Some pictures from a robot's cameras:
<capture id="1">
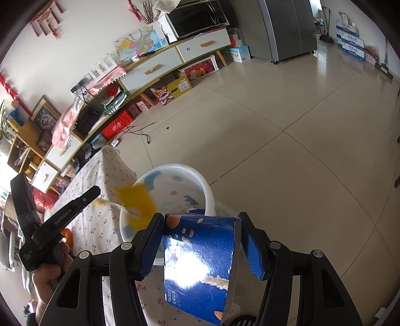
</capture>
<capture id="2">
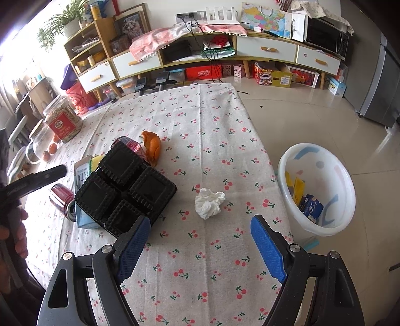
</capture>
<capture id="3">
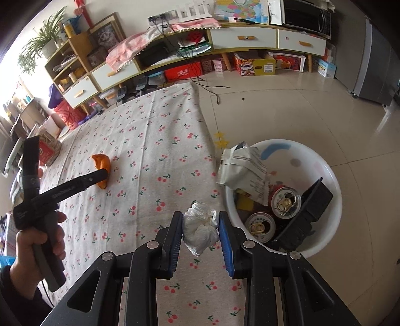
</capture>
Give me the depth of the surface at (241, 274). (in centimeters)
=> 6.2
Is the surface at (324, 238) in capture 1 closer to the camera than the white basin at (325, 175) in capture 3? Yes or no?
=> no
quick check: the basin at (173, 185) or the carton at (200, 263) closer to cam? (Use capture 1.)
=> carton
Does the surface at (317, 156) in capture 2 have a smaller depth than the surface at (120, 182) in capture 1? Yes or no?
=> yes
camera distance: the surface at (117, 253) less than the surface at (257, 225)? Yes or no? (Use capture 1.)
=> yes
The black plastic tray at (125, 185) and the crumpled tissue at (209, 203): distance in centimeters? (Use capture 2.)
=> 10.8
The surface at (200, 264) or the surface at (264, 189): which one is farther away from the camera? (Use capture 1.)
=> surface at (264, 189)
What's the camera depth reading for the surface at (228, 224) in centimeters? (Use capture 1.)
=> 9.1
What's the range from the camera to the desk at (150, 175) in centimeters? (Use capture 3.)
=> 23.0
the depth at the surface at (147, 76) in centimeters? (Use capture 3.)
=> 93.6
